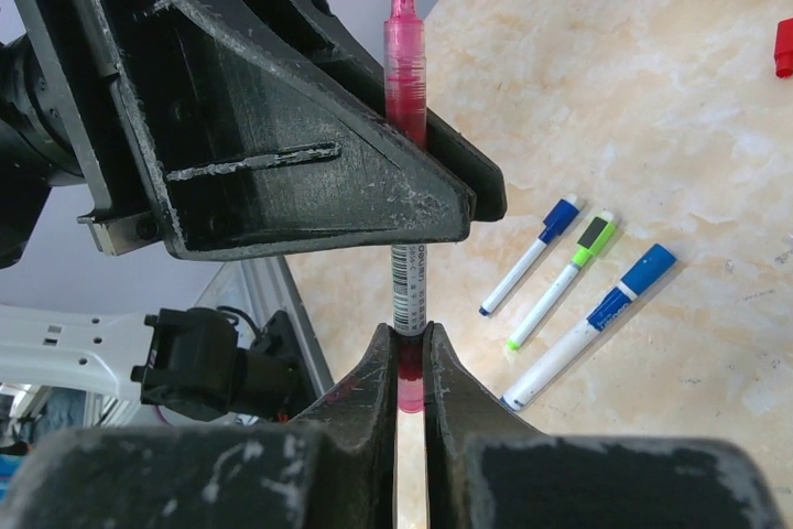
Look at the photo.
the red pen cap at 790,35 distance (gripper tips) (inches)	11.6
